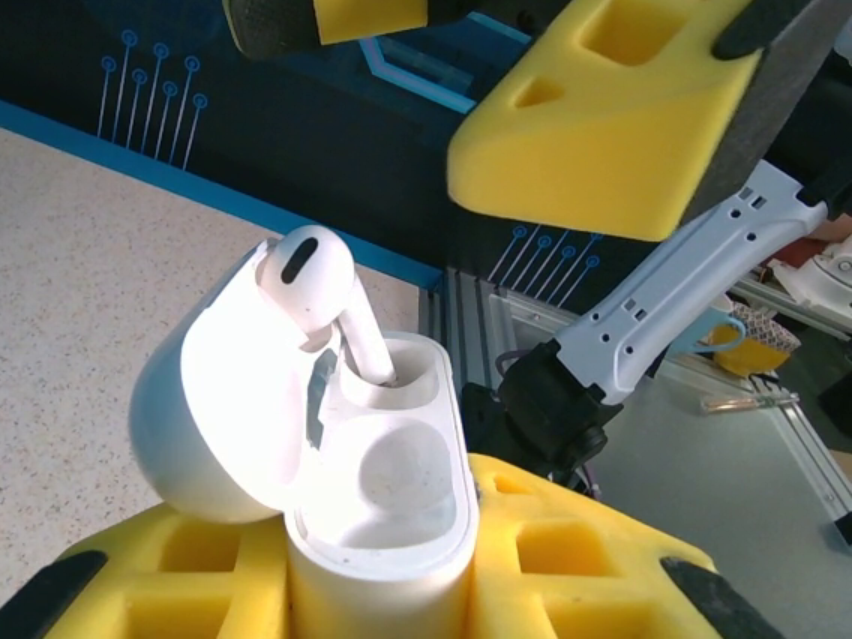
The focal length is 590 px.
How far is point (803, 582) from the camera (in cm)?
59.2
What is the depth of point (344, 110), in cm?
68.1
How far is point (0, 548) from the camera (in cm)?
34.8
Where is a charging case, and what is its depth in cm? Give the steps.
Location: (257, 422)
Endpoints: (192, 310), (465, 589)
Span in the image = √((465 − 192)² + (589 − 310)²) = 390 px
Real span ≈ 4.4 cm
Distance = focal length × real span / span in the image = 590 × 4.4 / 390 = 6.7 cm
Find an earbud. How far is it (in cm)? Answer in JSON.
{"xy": [309, 278], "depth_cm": 8.0}
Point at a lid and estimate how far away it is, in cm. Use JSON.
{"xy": [246, 372], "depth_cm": 7.0}
